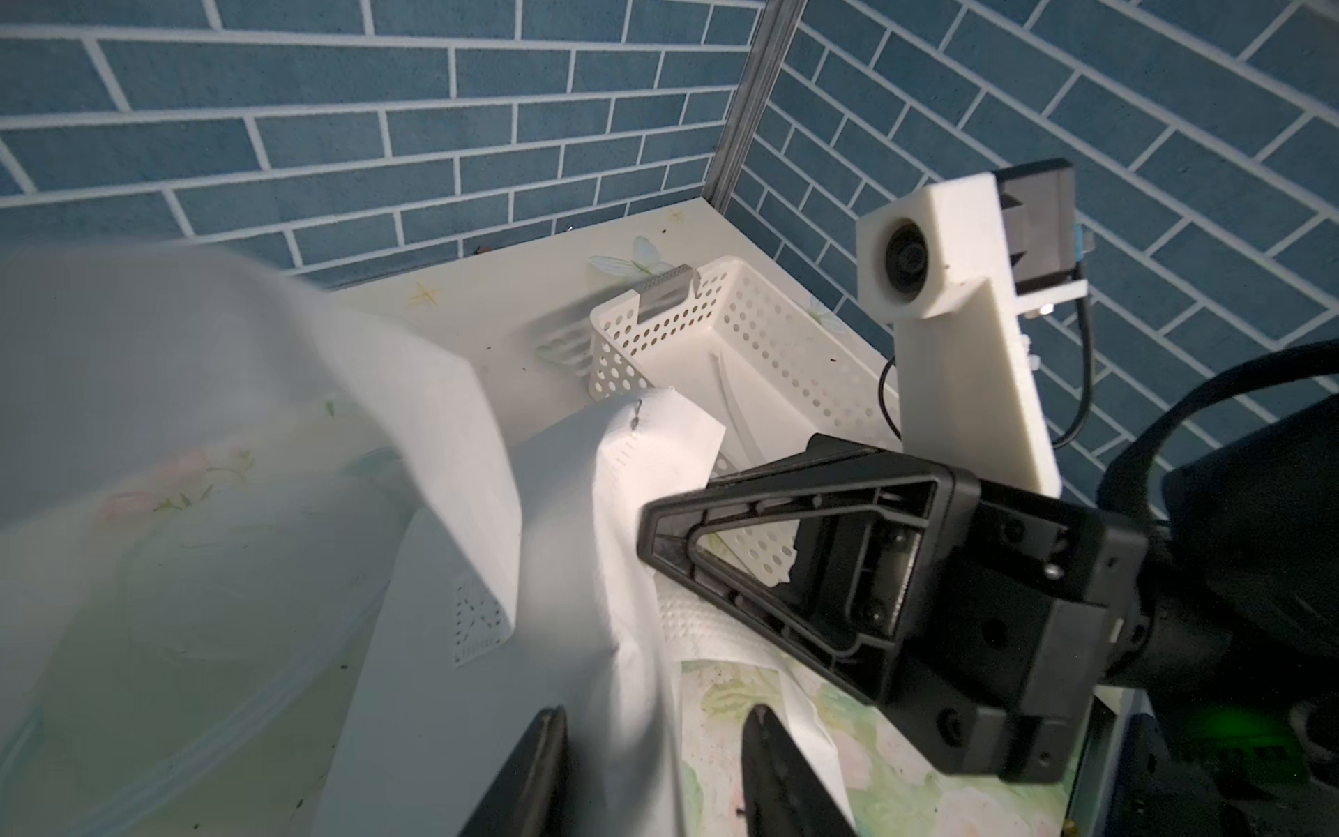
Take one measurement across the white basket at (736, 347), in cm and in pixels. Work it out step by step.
True span ≈ 26.7 cm
Edges: (588, 383), (847, 348)
Apparent span = √((847 - 588)² + (383 - 348)²) = 261 px
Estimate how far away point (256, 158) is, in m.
0.352
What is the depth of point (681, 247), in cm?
63.6
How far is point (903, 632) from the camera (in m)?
0.127
